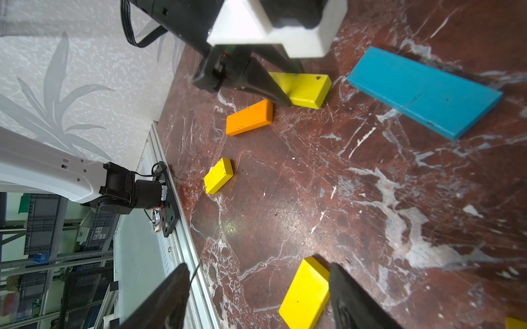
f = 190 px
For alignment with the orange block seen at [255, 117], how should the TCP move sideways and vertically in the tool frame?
Left 0.005 m, up 0.030 m.
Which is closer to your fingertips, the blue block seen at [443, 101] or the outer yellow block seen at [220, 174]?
The blue block.
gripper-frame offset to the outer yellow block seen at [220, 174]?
Left 0.060 m, down 0.053 m, forward 0.191 m.
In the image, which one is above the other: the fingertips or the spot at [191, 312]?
The fingertips.
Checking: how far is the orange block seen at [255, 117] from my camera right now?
0.253 m.
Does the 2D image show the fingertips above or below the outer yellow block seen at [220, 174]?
Below.
